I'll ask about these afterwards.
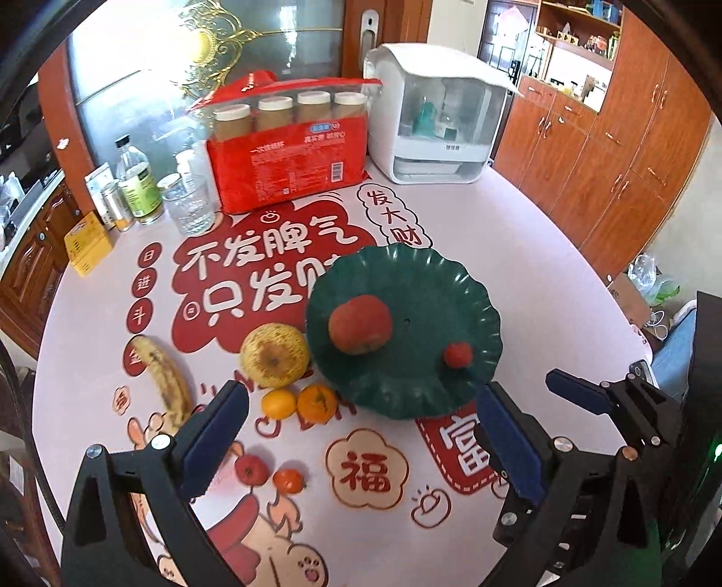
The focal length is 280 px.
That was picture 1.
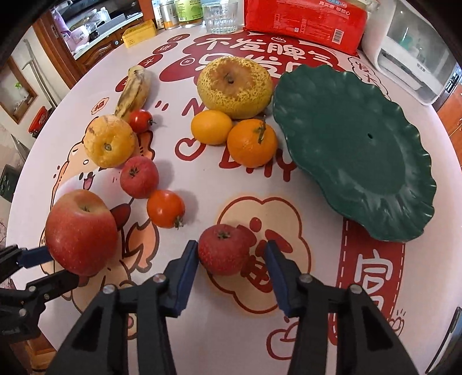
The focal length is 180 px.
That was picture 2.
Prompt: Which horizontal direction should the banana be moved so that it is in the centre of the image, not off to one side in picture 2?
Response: right

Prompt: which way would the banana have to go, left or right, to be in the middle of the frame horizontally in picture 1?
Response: right

